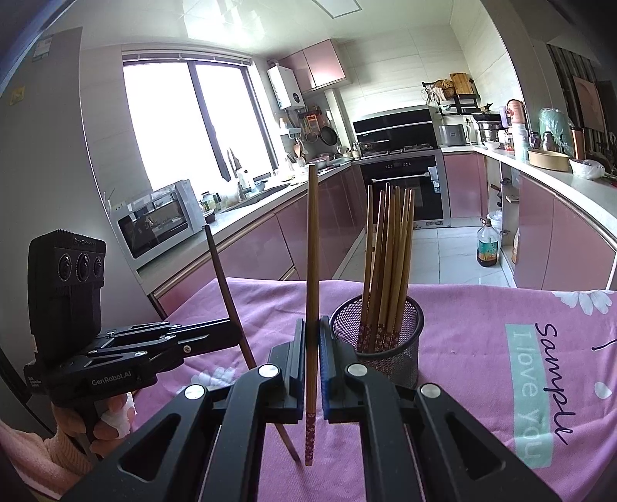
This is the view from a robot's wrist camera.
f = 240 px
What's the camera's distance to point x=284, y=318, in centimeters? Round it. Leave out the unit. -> 40
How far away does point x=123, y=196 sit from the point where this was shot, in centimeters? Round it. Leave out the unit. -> 94
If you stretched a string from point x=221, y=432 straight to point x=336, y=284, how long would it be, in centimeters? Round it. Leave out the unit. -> 38
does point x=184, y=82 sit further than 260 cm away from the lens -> no
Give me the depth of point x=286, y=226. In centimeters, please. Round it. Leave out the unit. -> 124
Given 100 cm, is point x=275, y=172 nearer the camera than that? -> no
